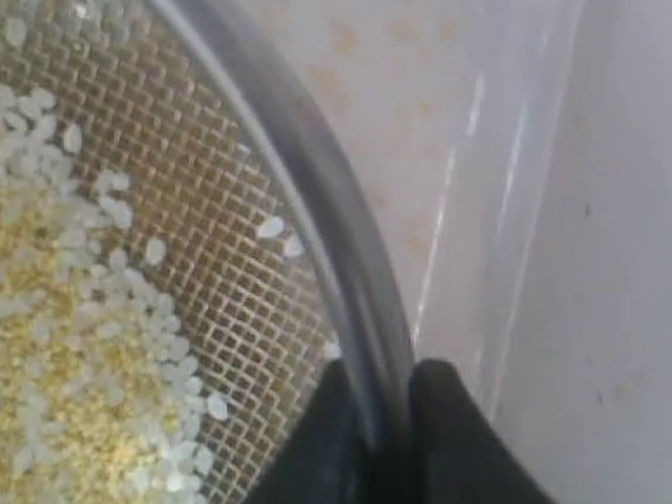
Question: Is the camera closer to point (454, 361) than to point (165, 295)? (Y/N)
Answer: N

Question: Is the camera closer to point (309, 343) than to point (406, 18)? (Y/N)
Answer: Y

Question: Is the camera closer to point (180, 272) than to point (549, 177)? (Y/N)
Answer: Y

